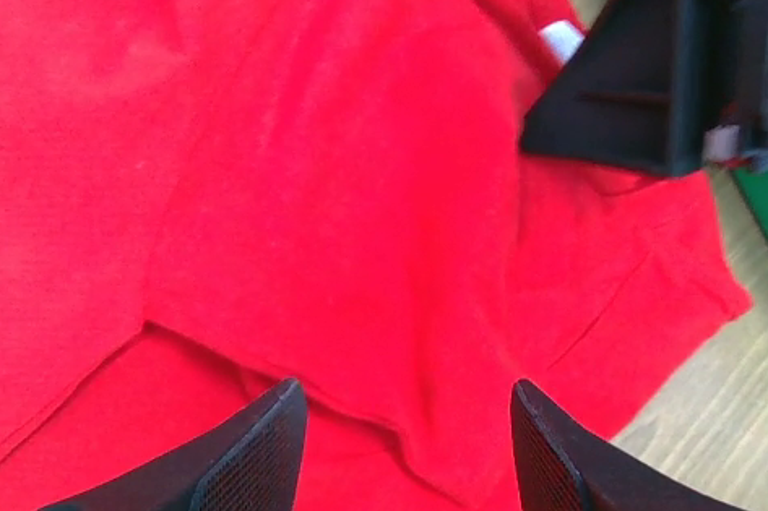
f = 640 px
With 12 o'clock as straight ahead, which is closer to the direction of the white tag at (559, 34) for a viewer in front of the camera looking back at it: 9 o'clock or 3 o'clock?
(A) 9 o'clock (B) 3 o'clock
(A)

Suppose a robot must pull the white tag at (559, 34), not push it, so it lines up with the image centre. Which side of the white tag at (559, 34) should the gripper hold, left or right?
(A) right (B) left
(B)

